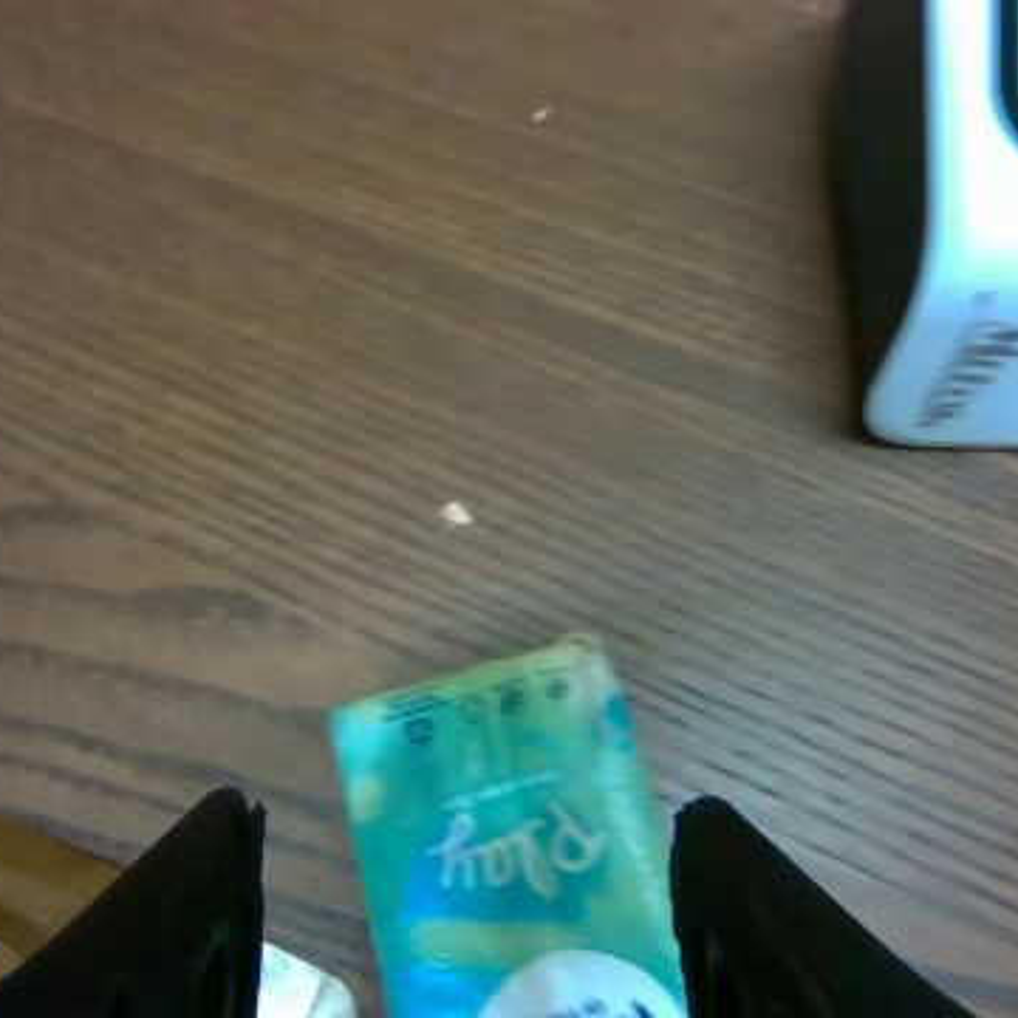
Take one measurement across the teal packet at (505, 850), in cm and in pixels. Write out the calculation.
True span ≈ 4.9 cm
Edges: (364, 878), (658, 820)
Span in pixels = √((658 − 364)² + (878 − 820)²) = 300 px
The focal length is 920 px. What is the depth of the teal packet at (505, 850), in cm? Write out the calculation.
Distance = focal length × true span ÷ span in pixels = 920 × 4.9 ÷ 300 = 15.0 cm
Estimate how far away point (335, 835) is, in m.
0.178
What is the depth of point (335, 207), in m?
0.229
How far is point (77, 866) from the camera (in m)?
0.174
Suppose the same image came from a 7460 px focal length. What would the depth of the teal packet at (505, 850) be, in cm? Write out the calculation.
Distance = focal length × true span ÷ span in pixels = 7460 × 4.9 ÷ 300 = 121.8 cm
